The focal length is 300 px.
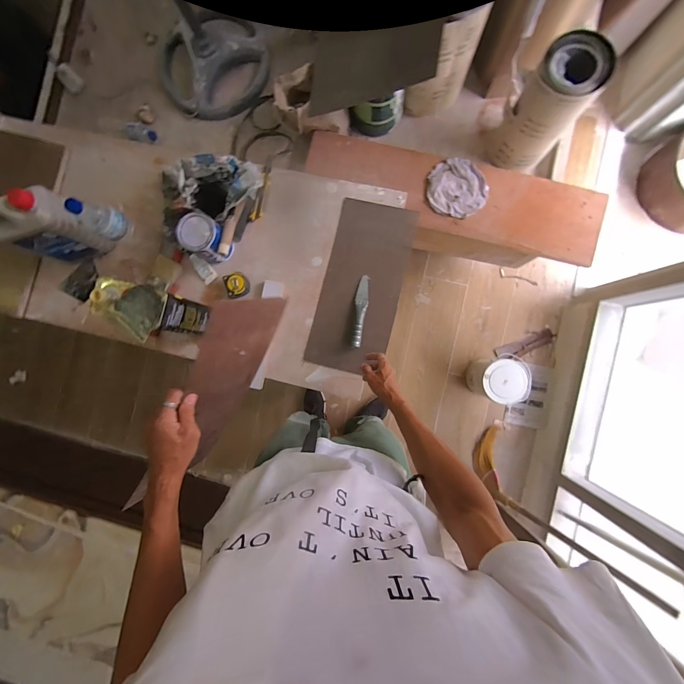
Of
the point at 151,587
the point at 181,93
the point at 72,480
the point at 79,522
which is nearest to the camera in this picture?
the point at 151,587

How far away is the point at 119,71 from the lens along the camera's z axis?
120.3 cm

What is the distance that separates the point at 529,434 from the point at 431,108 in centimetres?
133.1

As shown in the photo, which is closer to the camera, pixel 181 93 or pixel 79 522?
pixel 79 522

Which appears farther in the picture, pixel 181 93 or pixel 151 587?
pixel 181 93

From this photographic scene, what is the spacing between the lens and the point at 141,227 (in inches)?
36.41

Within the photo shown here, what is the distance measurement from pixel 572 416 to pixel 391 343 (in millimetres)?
769

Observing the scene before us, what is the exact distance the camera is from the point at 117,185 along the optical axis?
929 millimetres

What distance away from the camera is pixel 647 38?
1.219 m

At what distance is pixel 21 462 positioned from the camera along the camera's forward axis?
1.391 metres

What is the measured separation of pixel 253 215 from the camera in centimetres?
89.0

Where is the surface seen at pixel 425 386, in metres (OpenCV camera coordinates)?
(0.380, 0.202, 1.371)

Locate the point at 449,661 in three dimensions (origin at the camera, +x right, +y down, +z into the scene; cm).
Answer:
(6.1, 18.2, 17.2)

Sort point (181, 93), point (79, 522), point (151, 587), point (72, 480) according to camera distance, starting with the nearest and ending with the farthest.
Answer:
1. point (151, 587)
2. point (79, 522)
3. point (181, 93)
4. point (72, 480)

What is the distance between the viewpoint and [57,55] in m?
1.183

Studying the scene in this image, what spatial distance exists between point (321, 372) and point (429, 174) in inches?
28.80

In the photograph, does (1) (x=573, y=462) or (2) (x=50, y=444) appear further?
(2) (x=50, y=444)

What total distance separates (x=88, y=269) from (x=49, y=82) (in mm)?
942

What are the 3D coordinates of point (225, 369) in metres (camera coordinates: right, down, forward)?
(-0.199, 0.047, 0.513)

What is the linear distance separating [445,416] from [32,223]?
152.6 centimetres

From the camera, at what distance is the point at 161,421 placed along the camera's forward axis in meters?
0.423

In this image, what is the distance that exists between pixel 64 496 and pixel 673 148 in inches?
123.46

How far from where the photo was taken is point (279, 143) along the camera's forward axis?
44.05 inches
